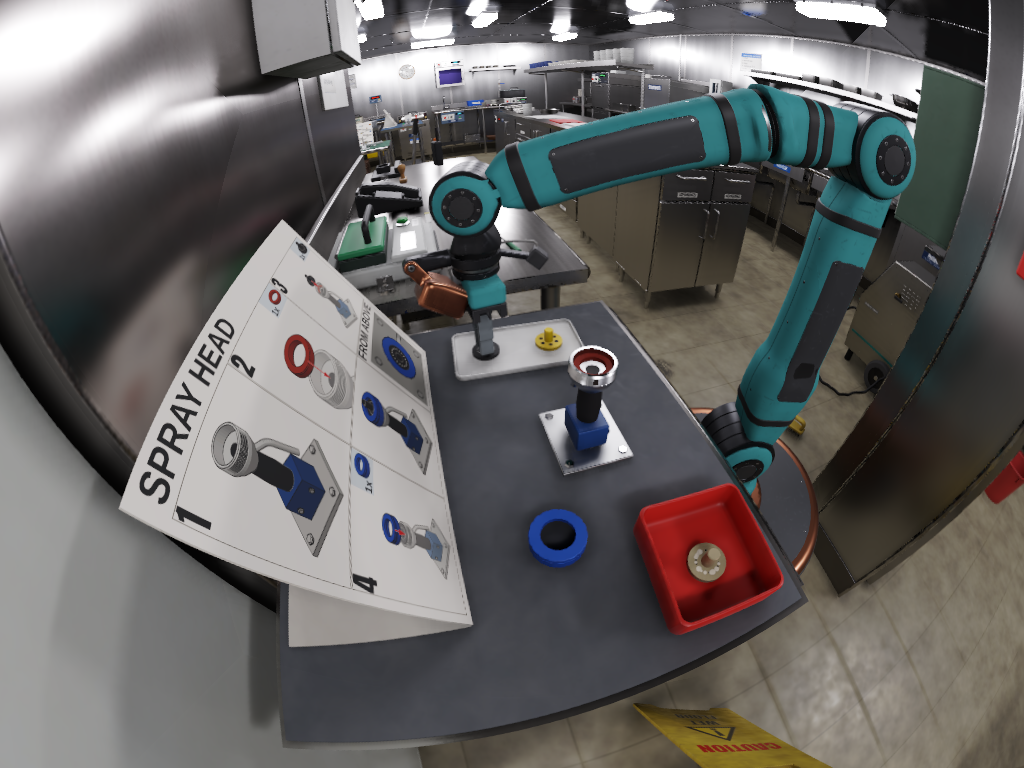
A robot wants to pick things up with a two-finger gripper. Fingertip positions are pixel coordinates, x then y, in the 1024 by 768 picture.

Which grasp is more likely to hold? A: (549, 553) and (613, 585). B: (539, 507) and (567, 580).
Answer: B

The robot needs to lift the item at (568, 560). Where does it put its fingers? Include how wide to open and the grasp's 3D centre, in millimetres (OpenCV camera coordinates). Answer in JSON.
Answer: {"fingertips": [[518, 536], [595, 544]], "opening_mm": 79, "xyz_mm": [46, 160, 382]}

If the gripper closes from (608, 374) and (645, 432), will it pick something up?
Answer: No

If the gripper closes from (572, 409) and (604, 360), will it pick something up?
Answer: Yes

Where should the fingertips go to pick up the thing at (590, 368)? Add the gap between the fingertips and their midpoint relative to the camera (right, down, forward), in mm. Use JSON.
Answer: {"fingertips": [[557, 379], [624, 387]], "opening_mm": 73, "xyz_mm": [85, 0, 423]}

